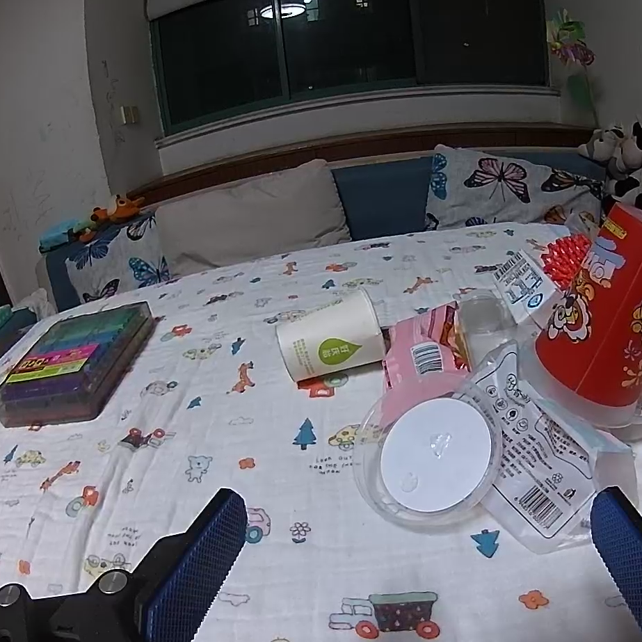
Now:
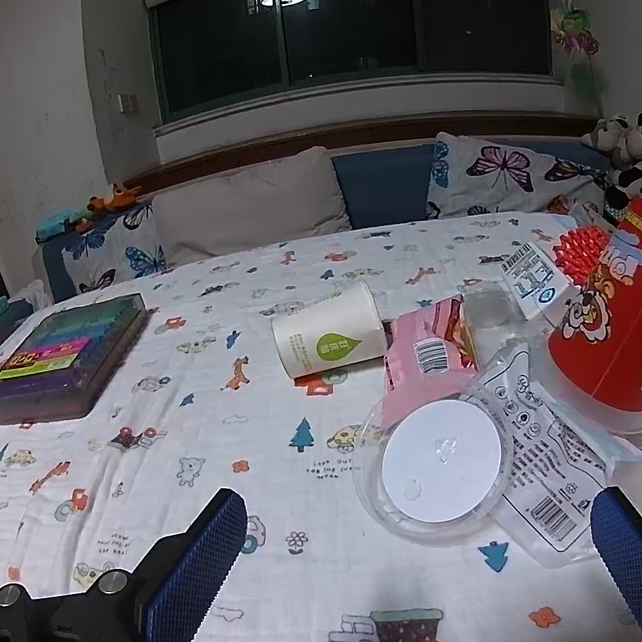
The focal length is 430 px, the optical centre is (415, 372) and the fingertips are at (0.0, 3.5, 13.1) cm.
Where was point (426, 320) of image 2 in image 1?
[422, 325]
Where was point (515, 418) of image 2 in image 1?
[505, 414]
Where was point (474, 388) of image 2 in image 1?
[466, 387]
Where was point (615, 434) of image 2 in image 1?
[600, 428]
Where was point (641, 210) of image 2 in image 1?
[618, 217]
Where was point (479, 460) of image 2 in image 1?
[471, 454]
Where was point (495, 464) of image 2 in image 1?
[485, 456]
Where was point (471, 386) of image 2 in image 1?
[464, 385]
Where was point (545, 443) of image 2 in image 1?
[532, 436]
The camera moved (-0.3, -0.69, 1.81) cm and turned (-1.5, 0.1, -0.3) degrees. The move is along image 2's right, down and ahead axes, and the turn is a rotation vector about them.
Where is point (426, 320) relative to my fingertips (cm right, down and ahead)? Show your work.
In image 1: (422, 325)
Lens distortion: small
Without the rotation = (422, 325) rotated by (1.5, -0.1, 0.3) degrees = (422, 314)
Shift in y = 314 − 320 = -6 px, too small to triangulate
Estimated depth ≈ 32.6 cm
Right of the camera = (x − centre x) × depth / focal length = (426 − 415) × 32.6 / 430 = 0.8 cm
Down from the camera = (y − centre y) × depth / focal length = (320 − 372) × 32.6 / 430 = -3.9 cm
Offset = (right, down, depth) − fingertips = (0.8, -3.9, 32.6) − (0.0, 3.5, 13.1) = (0.8, -7.4, 19.5) cm
Would the fingertips close on that exact spot? no
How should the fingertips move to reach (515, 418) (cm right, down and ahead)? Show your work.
In image 1: (505, 414)
Lens distortion: small
Without the rotation = (505, 414) rotated by (1.5, -0.1, 0.3) degrees = (504, 403)
Shift in y = 403 − 418 = -15 px
Pixels from centre = 403 − 372 = 31 px
Depth = (focal length × move down − pixels from centre × move ahead) / shift = (430 × (-0.69) − 31 × 1.81) / (-15) = (-296.7 − 56.11) / (-15) = -352.81 / (-15) = 23.5 cm
Right of the camera ≈ 5.6 cm
Down from the camera ≈ 2.6 cm
Offset = (right, down, depth) − fingertips = (5.6, 2.6, 23.5) − (0.0, 3.5, 13.1) = (5.6, -0.9, 10.4) cm
Would the fingertips close on that exact spot? no
